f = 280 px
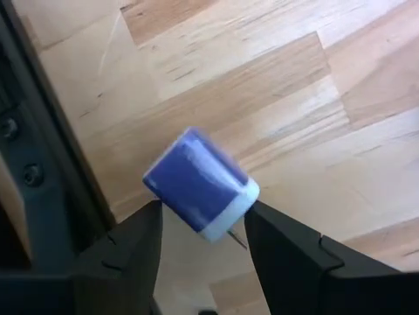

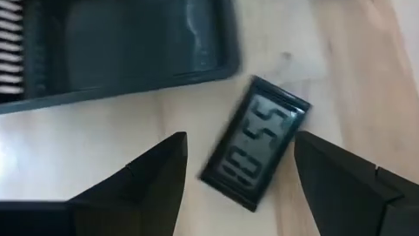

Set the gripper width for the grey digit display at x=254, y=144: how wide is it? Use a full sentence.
Edge to edge, the grey digit display at x=254, y=144 spans 3.2 cm.
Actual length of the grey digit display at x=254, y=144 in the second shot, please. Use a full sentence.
From one end to the other, the grey digit display at x=254, y=144 in the second shot is roughly 6.2 cm.
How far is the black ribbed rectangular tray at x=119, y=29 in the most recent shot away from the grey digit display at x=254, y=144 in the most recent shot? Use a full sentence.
A string stretched from the black ribbed rectangular tray at x=119, y=29 in the most recent shot to the grey digit display at x=254, y=144 in the most recent shot would measure 10.9 cm.
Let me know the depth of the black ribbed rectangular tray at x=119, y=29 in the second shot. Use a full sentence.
The distance between the lens and the black ribbed rectangular tray at x=119, y=29 in the second shot is 17.6 cm.
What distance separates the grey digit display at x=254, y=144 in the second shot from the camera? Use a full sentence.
The distance from the camera to the grey digit display at x=254, y=144 in the second shot is 14.6 cm.
